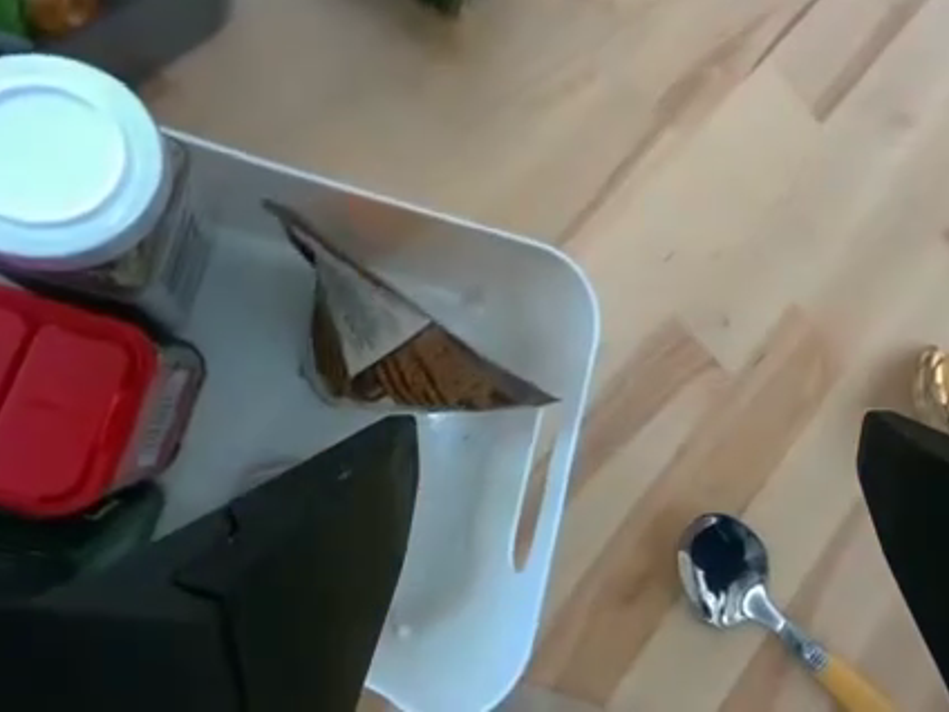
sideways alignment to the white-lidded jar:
4.8 inches left
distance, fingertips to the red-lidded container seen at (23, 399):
5.8 inches
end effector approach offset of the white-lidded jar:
2.2 inches
